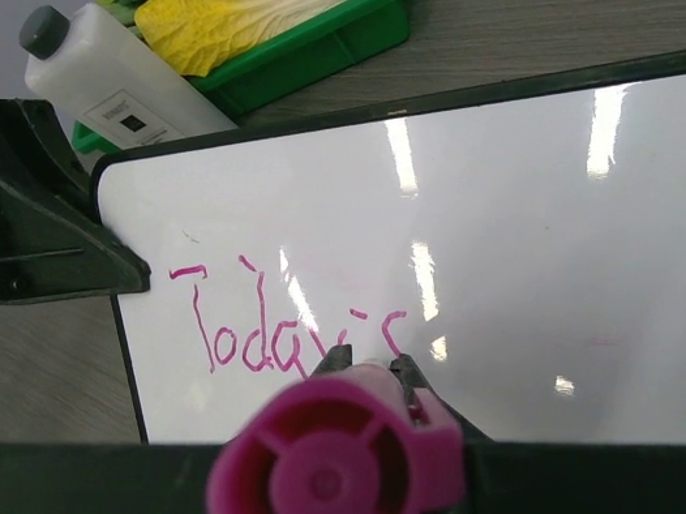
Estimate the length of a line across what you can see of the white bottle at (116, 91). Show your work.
Actual size ≈ 7.8 cm
Endpoints: (89, 126), (150, 49)
Size in the image = √((150 − 89)² + (126 − 49)²) = 98 px
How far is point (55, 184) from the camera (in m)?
0.27
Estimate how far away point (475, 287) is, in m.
0.17
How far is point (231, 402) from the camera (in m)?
0.24
